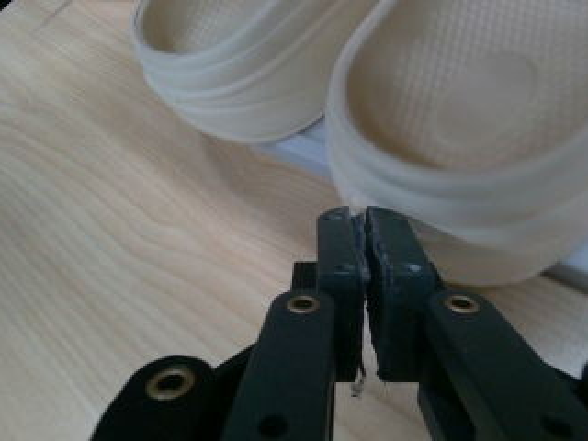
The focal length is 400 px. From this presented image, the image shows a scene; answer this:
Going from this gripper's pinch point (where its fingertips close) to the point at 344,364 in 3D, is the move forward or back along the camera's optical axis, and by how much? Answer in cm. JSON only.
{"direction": "back", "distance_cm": 3.1}

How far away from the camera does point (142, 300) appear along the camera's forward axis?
0.180 m

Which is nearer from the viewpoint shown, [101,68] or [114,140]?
[114,140]

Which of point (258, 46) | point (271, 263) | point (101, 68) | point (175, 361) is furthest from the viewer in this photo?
point (101, 68)

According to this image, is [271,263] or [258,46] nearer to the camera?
[258,46]

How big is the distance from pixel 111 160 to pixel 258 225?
0.106m

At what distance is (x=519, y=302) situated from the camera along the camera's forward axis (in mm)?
127

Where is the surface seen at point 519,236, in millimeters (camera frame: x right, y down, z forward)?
(54, 4, 91)

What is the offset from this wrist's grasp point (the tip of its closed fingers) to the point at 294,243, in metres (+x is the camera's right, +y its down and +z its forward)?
(-0.017, 0.001, 0.055)

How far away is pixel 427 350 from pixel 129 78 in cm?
25.0

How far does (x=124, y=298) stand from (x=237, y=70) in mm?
112

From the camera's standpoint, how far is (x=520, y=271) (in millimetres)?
107

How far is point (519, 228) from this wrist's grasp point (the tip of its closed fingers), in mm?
42

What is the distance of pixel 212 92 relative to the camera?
0.148 meters

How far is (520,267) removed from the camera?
105 millimetres

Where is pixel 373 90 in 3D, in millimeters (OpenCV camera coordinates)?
(23, -38, 114)

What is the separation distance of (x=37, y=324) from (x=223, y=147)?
0.120 m

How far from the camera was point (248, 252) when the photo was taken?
17.2 centimetres

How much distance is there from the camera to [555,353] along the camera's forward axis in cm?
11.7

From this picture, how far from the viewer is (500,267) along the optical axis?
10.4cm

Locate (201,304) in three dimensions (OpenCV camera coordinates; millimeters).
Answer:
(-38, 35, 169)

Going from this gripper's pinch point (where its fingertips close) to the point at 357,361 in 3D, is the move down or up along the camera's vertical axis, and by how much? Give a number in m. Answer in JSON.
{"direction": "down", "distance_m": 0.020}

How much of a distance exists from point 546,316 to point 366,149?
85mm

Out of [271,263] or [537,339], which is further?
[271,263]

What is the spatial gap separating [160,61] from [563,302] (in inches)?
6.28

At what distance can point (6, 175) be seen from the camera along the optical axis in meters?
0.255

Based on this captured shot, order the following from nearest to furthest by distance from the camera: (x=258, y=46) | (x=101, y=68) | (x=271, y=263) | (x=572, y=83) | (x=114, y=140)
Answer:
(x=572, y=83)
(x=258, y=46)
(x=271, y=263)
(x=114, y=140)
(x=101, y=68)
